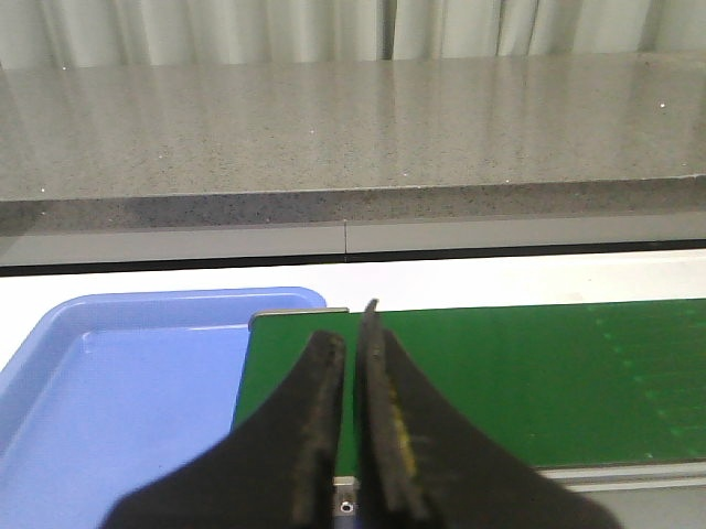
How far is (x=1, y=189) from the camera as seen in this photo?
602mm

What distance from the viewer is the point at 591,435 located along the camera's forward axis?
32.8 centimetres

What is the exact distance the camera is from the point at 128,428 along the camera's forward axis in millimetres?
425

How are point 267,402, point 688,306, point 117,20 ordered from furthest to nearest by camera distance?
point 117,20 → point 688,306 → point 267,402

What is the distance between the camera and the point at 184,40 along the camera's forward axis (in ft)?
3.60

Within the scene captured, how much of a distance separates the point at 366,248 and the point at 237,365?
21.6 cm

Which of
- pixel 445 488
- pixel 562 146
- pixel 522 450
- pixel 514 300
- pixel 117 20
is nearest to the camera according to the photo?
pixel 445 488

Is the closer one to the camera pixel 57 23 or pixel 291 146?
pixel 291 146

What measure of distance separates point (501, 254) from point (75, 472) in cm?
47.1

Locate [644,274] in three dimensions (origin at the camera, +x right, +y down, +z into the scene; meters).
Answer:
(0.316, 0.038, 0.593)

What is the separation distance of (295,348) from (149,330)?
19.9cm

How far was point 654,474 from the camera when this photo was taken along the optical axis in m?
0.32

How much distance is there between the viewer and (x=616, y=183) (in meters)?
0.59

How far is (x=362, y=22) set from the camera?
108.6 centimetres

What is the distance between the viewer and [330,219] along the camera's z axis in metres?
0.60

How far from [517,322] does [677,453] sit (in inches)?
5.35

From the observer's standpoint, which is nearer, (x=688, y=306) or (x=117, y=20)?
(x=688, y=306)

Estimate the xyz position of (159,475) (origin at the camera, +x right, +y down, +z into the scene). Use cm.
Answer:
(-13.8, 16.7, 38.7)

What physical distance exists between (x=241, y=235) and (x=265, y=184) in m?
0.07

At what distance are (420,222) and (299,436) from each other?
1.793 ft

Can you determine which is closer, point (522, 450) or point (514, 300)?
point (522, 450)

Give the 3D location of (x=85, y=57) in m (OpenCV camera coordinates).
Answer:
(-0.548, -0.372, 1.115)

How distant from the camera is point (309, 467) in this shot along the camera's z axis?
0.07 m
